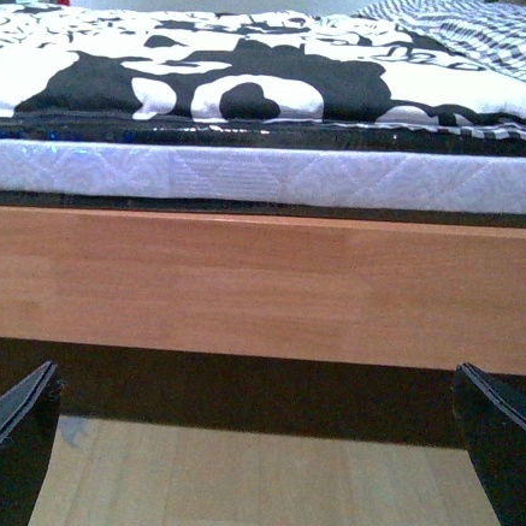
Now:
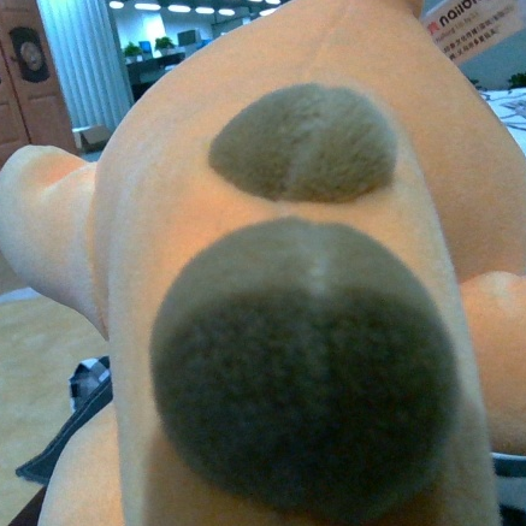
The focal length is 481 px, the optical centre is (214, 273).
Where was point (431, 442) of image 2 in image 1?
moved
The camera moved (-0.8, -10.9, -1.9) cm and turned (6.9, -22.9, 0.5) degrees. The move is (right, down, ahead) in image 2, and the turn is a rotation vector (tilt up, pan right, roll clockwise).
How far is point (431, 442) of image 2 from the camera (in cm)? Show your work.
Match in image 1: it moved, so can't triangulate
Estimated depth: about 8.8 cm
